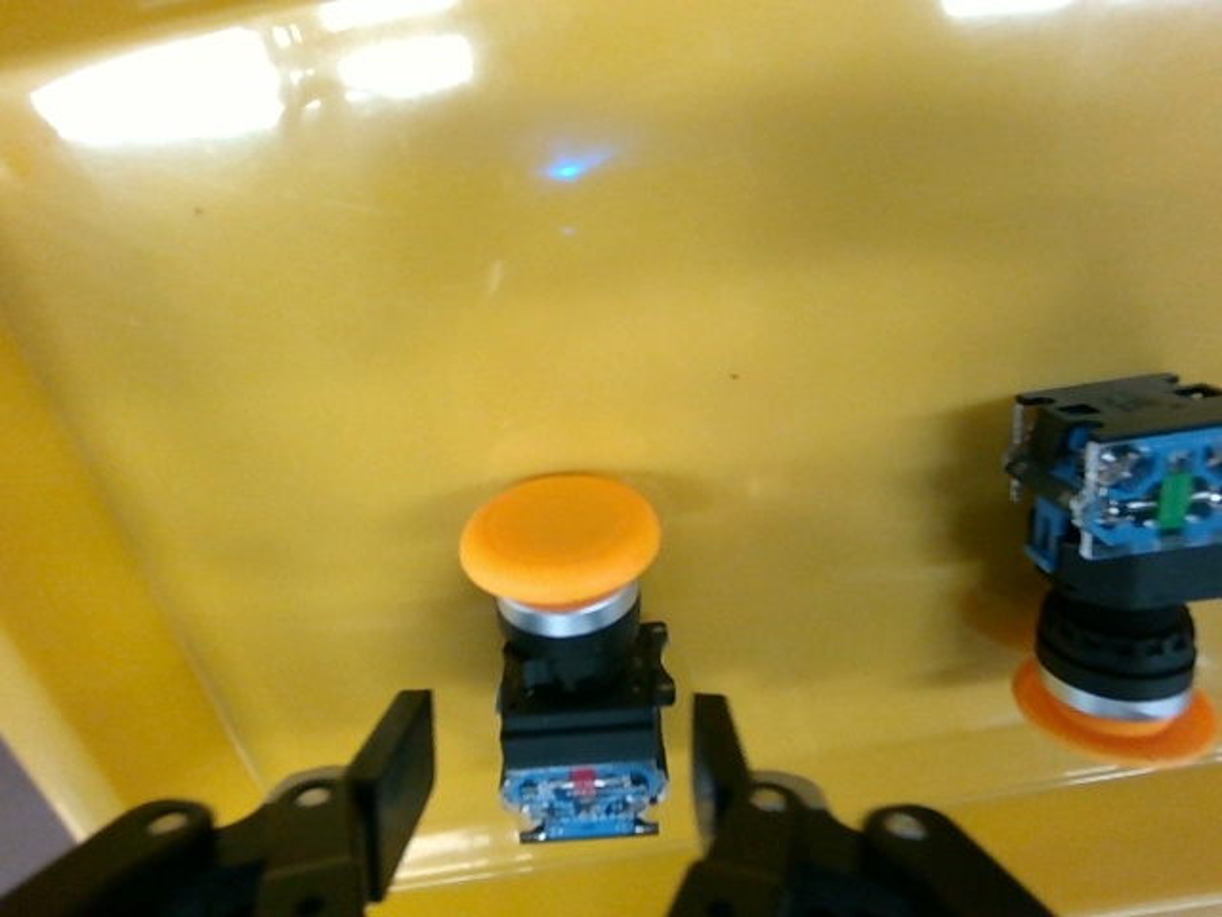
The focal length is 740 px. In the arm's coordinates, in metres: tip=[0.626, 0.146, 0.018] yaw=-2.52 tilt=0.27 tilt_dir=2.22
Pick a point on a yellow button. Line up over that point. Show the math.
Yellow button: at (566, 554)
Going straight down, the gripper lands at: (567, 730)
Error right in the image ≈ 0.002 m
Error up in the image ≈ 0.047 m
Image right, in the arm's axes = (cos(yaw), sin(yaw)) = (cos(-2.52), sin(-2.52)) = (-0.813, -0.582)
Image up, in the arm's axes = (-sin(yaw), cos(yaw)) = (0.582, -0.813)
Move = error right · image right + error up · image up = 0.002 · (-0.813, -0.582) + 0.047 · (0.582, -0.813) = (0.026, -0.039) m
New position = tip + move = (0.626, 0.146) + (0.026, -0.039) = (0.652, 0.107) m
Distance to move = √(0.026² + (-0.039)²) = 0.047 m
Lined up to begin with (within 0.02 m)? 0.047 ≥ 0.02, so no
